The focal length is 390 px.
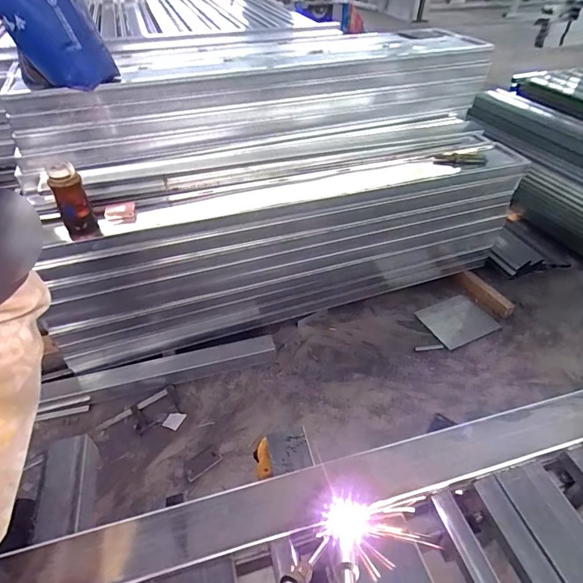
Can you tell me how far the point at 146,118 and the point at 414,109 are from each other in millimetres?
1191

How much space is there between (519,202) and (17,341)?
8.911 feet

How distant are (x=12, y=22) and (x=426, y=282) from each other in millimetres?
1869

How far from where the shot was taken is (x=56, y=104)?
4.492 feet

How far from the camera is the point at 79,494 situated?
0.41 m

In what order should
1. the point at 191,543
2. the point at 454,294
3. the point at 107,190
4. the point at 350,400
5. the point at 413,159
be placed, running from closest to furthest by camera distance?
the point at 191,543, the point at 107,190, the point at 350,400, the point at 413,159, the point at 454,294

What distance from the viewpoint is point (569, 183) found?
2323 millimetres

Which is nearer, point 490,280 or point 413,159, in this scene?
point 413,159

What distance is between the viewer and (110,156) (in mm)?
1454

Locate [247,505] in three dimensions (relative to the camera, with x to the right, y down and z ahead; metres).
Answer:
(-0.040, 0.195, 0.356)

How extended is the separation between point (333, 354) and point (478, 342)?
0.67 meters

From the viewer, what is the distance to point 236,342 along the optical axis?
1621mm

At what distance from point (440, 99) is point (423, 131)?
0.22 meters

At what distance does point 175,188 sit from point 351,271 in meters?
0.79

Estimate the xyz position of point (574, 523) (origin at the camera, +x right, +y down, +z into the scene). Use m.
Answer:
(0.262, 0.215, 0.361)

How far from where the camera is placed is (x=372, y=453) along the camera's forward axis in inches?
15.38

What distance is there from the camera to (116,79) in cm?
142.8

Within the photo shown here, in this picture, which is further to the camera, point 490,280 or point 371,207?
point 490,280

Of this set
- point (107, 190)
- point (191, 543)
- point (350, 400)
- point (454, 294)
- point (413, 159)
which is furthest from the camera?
point (454, 294)

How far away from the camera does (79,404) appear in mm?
1449

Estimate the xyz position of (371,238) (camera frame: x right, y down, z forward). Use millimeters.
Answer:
(328, -217, 1604)

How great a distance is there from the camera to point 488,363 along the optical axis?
168.8cm

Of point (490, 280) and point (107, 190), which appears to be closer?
point (107, 190)
